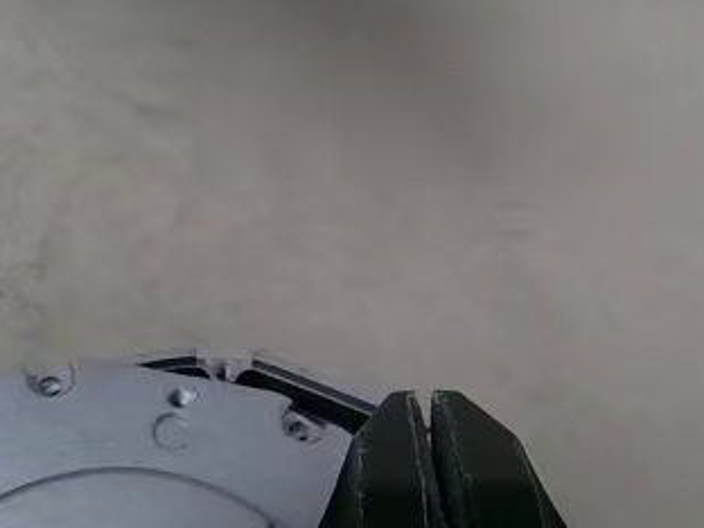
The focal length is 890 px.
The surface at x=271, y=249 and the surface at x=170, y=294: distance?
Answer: 0.022 meters
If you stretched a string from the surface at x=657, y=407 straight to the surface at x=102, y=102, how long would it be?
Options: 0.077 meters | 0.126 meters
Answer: 0.126 meters
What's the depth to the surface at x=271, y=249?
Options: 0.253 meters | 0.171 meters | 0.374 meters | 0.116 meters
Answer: 0.171 meters
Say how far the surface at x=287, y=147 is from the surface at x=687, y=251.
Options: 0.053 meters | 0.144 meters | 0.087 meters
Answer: 0.087 meters
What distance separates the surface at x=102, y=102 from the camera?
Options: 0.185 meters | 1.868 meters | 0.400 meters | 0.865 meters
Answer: 0.185 meters
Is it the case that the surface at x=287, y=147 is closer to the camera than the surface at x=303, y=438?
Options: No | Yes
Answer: No
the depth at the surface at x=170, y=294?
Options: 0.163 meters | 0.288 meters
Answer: 0.163 meters
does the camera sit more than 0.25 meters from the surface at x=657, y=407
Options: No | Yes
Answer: No
